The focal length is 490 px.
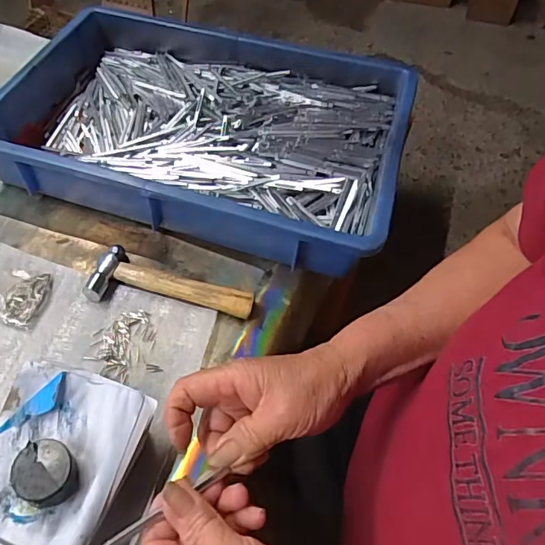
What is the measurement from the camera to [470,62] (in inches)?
60.25

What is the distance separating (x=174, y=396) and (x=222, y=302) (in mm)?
154

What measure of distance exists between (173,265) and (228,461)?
0.762 feet

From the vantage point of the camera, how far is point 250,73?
0.59 m

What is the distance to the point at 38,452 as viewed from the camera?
309mm

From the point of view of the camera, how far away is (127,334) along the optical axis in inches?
16.97

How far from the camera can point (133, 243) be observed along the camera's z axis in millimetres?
486

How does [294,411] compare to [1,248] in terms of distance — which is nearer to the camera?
[294,411]

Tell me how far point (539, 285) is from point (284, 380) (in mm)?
145

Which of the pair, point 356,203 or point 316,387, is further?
point 356,203

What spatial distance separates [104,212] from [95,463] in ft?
0.89

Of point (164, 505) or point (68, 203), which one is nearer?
point (164, 505)

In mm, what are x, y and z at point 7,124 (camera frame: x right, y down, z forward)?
(-295, -163, 494)

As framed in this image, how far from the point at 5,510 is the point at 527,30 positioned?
1.85 metres

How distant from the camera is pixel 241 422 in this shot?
30.5 cm

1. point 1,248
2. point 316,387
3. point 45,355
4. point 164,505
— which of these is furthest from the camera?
point 1,248

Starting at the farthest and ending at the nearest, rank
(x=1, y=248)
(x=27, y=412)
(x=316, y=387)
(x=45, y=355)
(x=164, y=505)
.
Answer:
(x=1, y=248) → (x=45, y=355) → (x=27, y=412) → (x=316, y=387) → (x=164, y=505)

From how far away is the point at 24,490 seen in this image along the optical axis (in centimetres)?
29.5

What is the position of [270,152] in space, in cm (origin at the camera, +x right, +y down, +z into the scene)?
(-0.7, -12.9, 51.4)

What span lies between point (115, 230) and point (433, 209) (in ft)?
3.15

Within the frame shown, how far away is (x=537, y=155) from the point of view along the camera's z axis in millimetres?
1346

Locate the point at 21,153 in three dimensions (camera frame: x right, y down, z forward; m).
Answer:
(-0.247, -0.117, 0.440)

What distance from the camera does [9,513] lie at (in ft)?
0.99
